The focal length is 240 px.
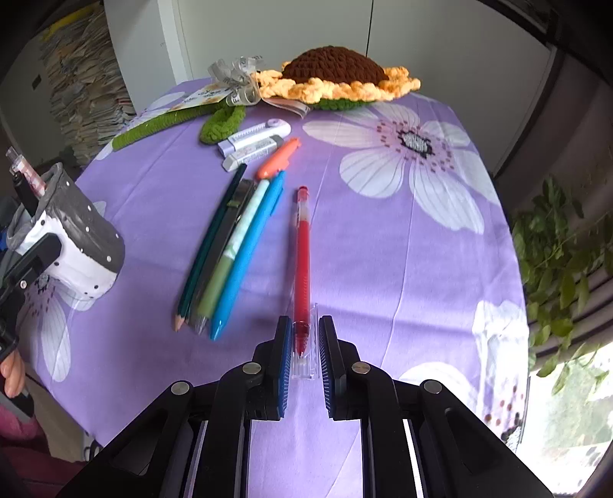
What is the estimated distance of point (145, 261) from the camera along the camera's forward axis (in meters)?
0.158

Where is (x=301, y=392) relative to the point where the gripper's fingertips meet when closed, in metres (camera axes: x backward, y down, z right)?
(0.009, 0.038, -0.003)

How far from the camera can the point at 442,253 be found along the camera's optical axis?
163 mm

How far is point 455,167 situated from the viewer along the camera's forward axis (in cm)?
21.8

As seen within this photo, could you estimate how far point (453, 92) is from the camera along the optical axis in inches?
16.55

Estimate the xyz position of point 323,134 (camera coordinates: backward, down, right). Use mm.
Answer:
(-233, -140, 21)

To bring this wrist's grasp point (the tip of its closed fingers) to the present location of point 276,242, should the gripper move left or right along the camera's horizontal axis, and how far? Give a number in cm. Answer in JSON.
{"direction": "left", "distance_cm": 2.1}

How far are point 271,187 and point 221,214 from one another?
45mm

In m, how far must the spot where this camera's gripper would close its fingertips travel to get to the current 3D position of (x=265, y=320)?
0.027

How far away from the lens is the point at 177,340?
5.18 inches

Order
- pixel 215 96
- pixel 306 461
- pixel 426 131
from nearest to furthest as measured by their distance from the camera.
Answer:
pixel 306 461, pixel 215 96, pixel 426 131

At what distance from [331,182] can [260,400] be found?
0.176 metres

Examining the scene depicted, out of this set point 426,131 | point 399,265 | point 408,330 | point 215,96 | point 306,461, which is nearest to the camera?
point 306,461

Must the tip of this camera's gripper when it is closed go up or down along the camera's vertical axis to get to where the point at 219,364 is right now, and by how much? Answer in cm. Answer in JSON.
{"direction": "down", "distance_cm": 2.5}

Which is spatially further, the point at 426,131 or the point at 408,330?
the point at 426,131

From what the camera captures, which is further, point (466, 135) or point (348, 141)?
point (466, 135)

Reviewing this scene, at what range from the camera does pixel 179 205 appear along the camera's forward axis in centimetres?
18.4

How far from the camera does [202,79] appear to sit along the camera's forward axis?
1.178 ft

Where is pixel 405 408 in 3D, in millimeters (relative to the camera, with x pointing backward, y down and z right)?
(-62, 49, 33)

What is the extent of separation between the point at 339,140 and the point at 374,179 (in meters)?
0.066

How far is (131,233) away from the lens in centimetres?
17.0

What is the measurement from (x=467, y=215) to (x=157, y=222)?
283 millimetres

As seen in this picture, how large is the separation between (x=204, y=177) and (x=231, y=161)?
30mm

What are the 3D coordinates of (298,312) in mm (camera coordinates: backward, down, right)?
(-129, 28, -4)

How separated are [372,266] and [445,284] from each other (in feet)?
0.194

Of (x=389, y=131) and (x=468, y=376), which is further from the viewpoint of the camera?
(x=389, y=131)

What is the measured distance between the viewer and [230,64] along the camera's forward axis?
0.230 metres
